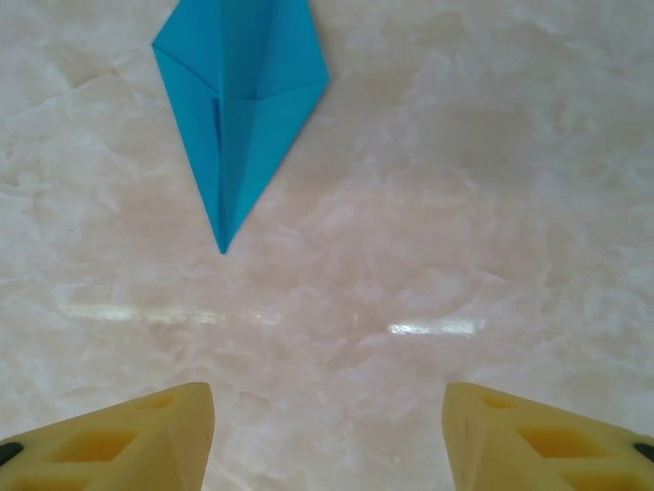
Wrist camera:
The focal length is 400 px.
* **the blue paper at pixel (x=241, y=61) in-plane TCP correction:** 5.5 centimeters to the left, 6.9 centimeters up.
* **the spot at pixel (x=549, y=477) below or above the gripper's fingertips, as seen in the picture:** Below.
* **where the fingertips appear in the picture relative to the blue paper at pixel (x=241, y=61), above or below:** Below.
